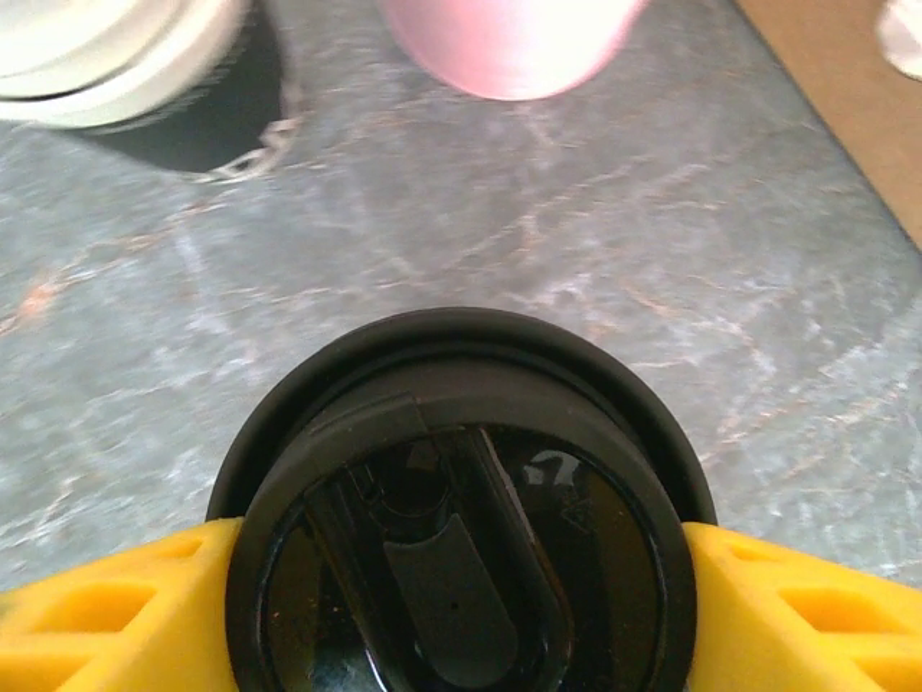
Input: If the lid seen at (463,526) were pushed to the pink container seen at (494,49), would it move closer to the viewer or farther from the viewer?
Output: farther
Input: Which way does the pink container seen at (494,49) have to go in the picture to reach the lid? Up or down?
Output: down
